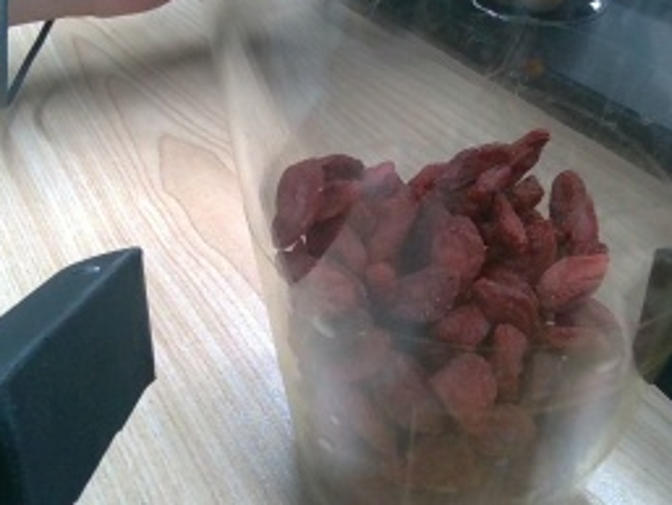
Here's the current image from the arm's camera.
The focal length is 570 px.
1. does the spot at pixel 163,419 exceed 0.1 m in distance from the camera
yes
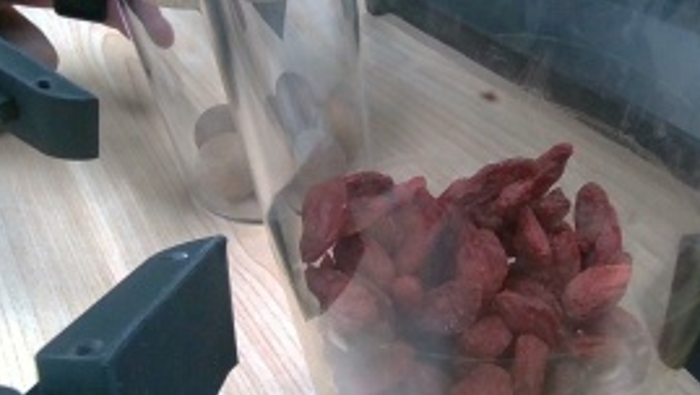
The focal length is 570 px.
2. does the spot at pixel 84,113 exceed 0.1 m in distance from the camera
yes
